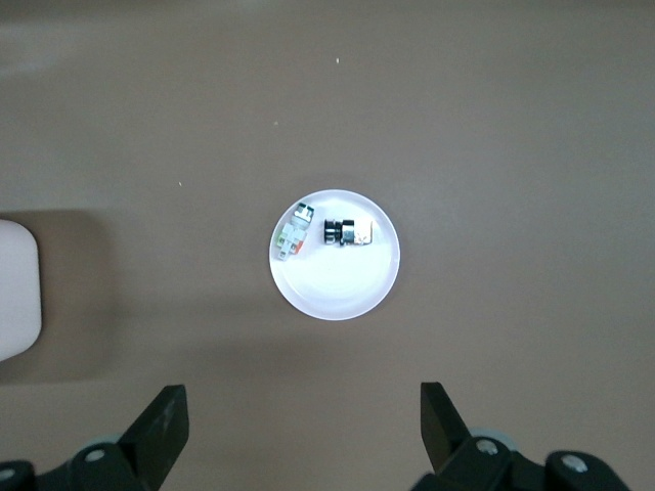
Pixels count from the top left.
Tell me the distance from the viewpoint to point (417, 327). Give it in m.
Estimated at 0.572 meters.

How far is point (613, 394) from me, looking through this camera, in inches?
Roughly 22.2 inches.

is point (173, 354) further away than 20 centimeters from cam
yes

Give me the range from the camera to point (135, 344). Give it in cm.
Looks like 58.4 centimeters.

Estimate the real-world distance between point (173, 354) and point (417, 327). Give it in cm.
approx 36.0 centimeters

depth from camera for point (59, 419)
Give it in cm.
It's roughly 58.8 centimeters from the lens.

